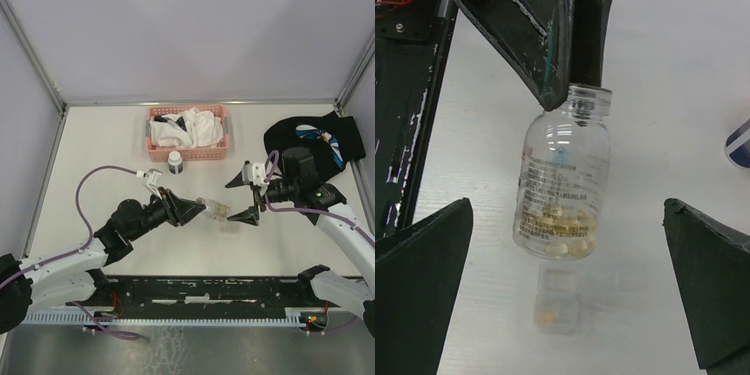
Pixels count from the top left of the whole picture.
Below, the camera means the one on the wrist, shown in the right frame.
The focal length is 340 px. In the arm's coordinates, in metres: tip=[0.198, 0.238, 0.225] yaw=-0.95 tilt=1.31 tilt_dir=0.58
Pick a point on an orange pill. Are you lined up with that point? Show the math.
Orange pill: pixel (546, 314)
Spot straight below the gripper: (559, 221)
Gap right in the image: about 0.011 m (measured in the arm's xy plane; from this camera angle, the point appears left of the landing spot)
Gap up in the image: about -0.043 m
Image right, in the arm's axes = (cos(yaw), sin(yaw)) = (cos(-0.95), sin(-0.95)) = (0.582, -0.813)
Image up, in the arm's axes = (-sin(yaw), cos(yaw)) = (0.813, 0.582)
Move = gap right * image right + gap up * image up = 0.011 * (0.582, -0.813) + (-0.043) * (0.813, 0.582) = (-0.029, -0.034) m
New position = tip + move = (0.198, 0.238) + (-0.029, -0.034) = (0.169, 0.204) m
Length of the move = sqrt((-0.029)^2 + (-0.034)^2) = 0.045 m
Lined up (within 0.02 m)? 0.045 >= 0.02, so no
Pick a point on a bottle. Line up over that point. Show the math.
Bottle: pixel (559, 183)
Spot straight below the gripper: (559, 221)
Gap right in the image: about -0.001 m
Gap up in the image: about 0.018 m
Image right, in the arm's axes = (cos(yaw), sin(yaw)) = (cos(-0.95), sin(-0.95)) = (0.582, -0.813)
Image up, in the arm's axes = (-sin(yaw), cos(yaw)) = (0.813, 0.582)
Move = gap right * image right + gap up * image up = -0.001 * (0.582, -0.813) + 0.018 * (0.813, 0.582) = (0.014, 0.011) m
New position = tip + move = (0.198, 0.238) + (0.014, 0.011) = (0.212, 0.249) m
Length of the move = sqrt(0.014^2 + 0.011^2) = 0.018 m
Lined up to begin with (within 0.02 m)? 0.018 < 0.02, so yes
